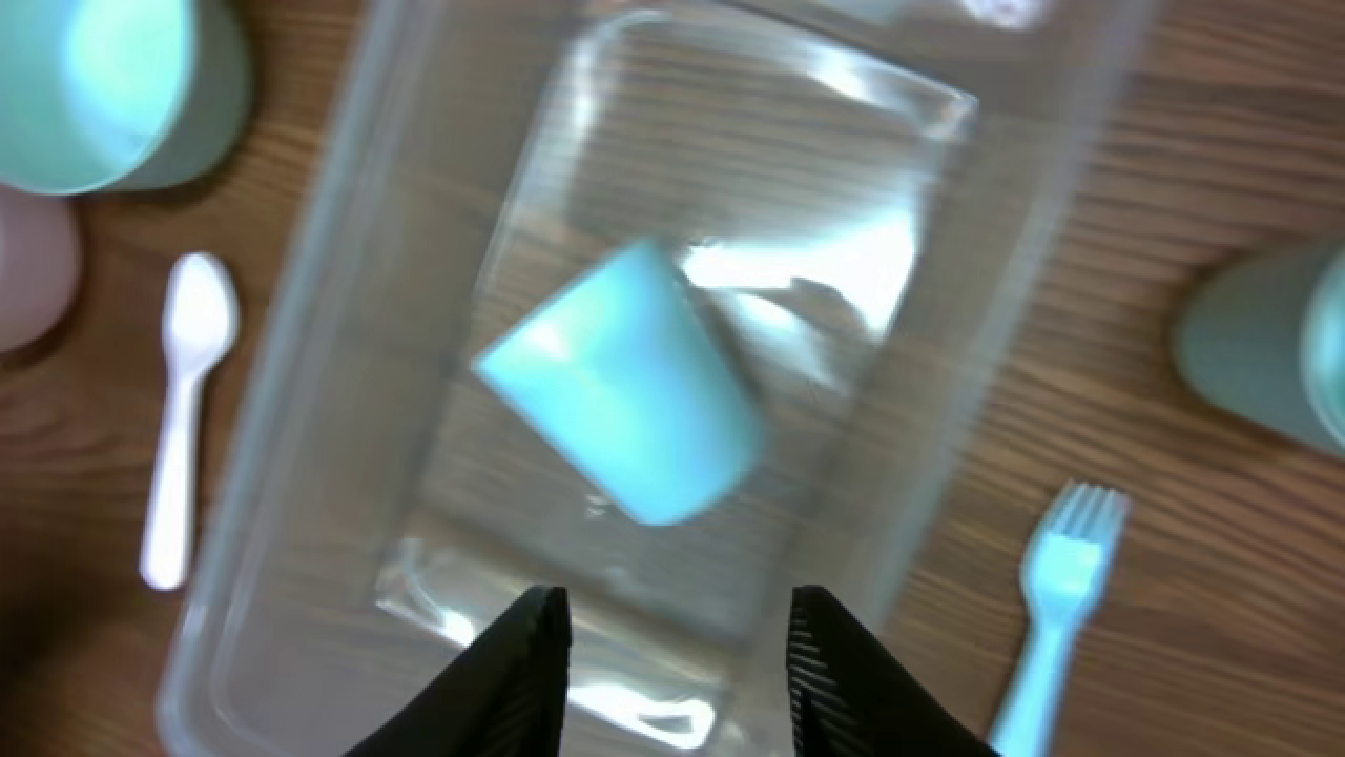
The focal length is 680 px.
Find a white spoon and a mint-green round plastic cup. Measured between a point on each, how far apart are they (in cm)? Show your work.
White spoon: at (202, 301), depth ≈ 30.1 cm
Mint-green round plastic cup: at (122, 70), depth ≈ 30.8 cm
Gap in the image plane ≈ 11.4 cm
Depth gap = 30.8 - 30.1 = 0.7 cm
Total distance = sqrt(gap in the image plane^2 + depth gap^2) = sqrt(11.4^2 + 0.7^2) = 11.4 cm
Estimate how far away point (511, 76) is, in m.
0.281
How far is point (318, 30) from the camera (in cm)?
29.3
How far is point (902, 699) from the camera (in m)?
0.062
